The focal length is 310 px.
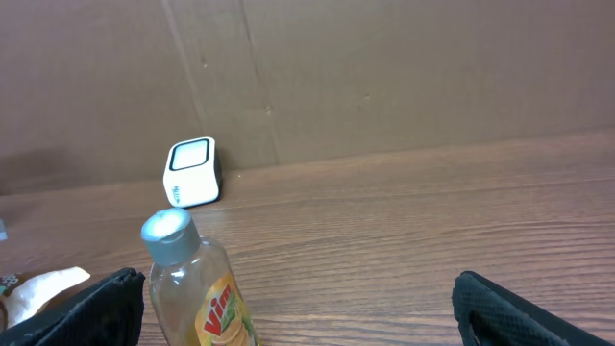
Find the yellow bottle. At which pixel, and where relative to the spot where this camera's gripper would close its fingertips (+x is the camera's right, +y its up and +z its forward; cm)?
(197,283), offset (-6.9, -3.7, 10.5)

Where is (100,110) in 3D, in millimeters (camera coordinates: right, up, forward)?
(-441, 133, 668)

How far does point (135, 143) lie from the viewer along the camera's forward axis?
69.3cm

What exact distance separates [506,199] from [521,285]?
0.505 feet

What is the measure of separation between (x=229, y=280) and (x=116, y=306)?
0.473 feet

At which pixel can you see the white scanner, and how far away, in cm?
(193, 173), 53.6 cm

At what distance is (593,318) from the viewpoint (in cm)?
25.5

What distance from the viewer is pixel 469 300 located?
86 millimetres

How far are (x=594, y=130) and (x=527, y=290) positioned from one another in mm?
435

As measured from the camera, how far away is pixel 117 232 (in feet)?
1.722

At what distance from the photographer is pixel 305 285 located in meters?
0.343

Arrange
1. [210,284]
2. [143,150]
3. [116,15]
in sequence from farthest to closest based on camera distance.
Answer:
[143,150] → [116,15] → [210,284]

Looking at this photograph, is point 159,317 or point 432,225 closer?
point 159,317

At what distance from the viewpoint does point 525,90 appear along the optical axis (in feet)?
1.732

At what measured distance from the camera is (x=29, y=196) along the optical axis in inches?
29.99

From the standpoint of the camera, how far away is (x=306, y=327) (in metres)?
0.296

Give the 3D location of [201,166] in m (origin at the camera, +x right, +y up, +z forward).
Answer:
(-0.181, 0.009, 0.544)

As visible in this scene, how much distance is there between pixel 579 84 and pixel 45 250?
3.042ft
